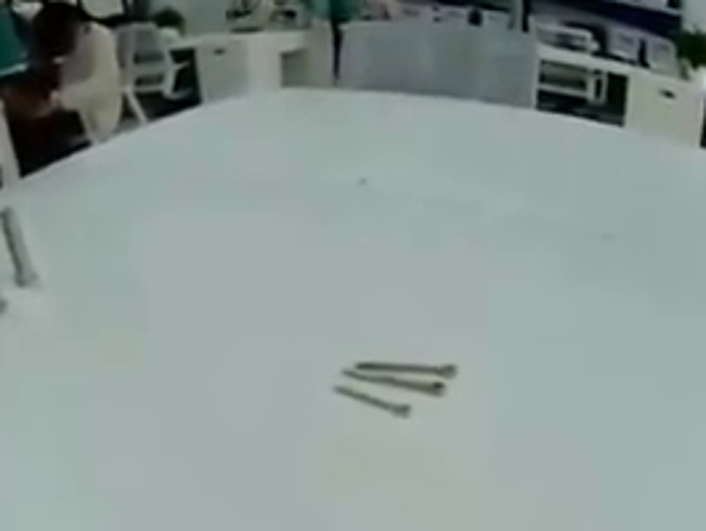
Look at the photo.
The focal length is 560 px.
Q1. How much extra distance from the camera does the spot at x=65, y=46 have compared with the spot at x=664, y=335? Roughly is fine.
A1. 1.70m

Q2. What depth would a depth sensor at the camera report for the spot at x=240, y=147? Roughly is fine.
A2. 0.72m

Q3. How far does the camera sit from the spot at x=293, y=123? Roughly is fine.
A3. 0.84m

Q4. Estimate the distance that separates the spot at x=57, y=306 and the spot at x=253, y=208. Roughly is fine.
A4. 0.21m

